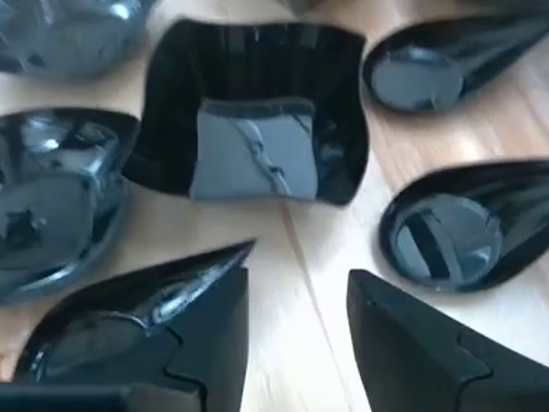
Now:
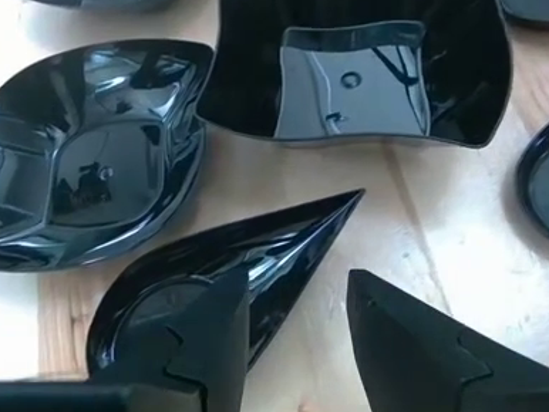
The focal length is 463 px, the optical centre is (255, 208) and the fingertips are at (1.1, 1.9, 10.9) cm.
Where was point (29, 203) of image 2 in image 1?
out of view
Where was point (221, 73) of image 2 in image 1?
[145, 137]
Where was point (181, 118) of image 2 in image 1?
[107, 176]
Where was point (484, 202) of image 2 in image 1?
[356, 249]
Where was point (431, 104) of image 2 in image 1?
[318, 169]
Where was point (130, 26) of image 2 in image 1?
[63, 93]
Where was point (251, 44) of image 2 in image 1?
[172, 113]
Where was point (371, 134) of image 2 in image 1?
[270, 193]
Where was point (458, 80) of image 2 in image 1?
[337, 151]
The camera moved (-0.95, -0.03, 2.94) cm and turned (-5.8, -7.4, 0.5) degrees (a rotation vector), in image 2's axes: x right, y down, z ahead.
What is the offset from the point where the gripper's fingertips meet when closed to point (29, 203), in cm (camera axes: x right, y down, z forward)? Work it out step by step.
Match in image 1: out of view, so can't triangulate
Estimated depth ~ 16.5 cm
Right of the camera = (x - centre x) * depth / focal length = (29 - 255) * 16.5 / 463 = -8.1 cm
Down from the camera = (y - centre y) * depth / focal length = (203 - 208) * 16.5 / 463 = -0.2 cm
Offset = (right, down, depth) - fingertips = (-8.1, -0.2, 16.5) - (1.1, 1.9, 10.9) = (-9.2, -2.1, 5.6) cm
Between the fingers? no
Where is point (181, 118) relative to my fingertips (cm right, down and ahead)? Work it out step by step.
Match in image 1: (107, 176)
Lens distortion: small, but the point shifts too little to triangulate reliably
Estimated depth ~ 16.3 cm
Right of the camera = (x - centre x) * depth / focal length = (181 - 255) * 16.3 / 463 = -2.6 cm
Down from the camera = (y - centre y) * depth / focal length = (118 - 208) * 16.3 / 463 = -3.2 cm
Offset = (right, down, depth) - fingertips = (-2.6, -3.2, 16.3) - (1.1, 1.9, 10.9) = (-3.7, -5.1, 5.4) cm
Between the fingers? no
